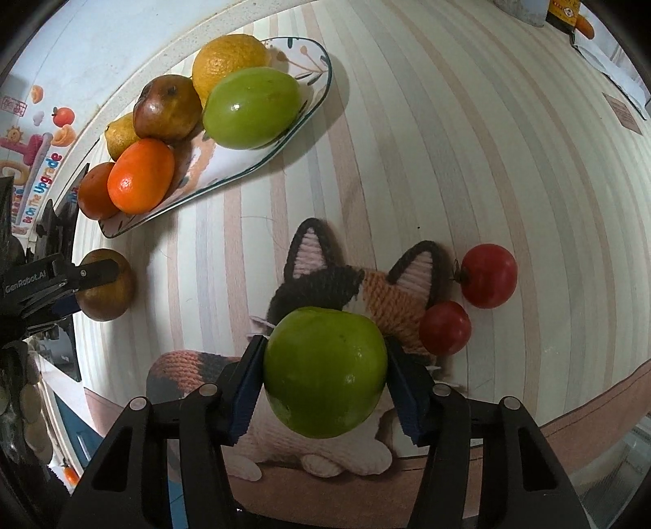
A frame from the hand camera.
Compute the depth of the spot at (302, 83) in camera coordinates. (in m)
0.145 m
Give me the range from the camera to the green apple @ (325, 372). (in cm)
8.5 cm
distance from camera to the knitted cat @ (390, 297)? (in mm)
130 mm
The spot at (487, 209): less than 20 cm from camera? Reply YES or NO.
YES
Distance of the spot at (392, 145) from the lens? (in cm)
13.6 cm
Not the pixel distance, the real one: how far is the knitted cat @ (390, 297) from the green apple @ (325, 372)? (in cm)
6.1 cm
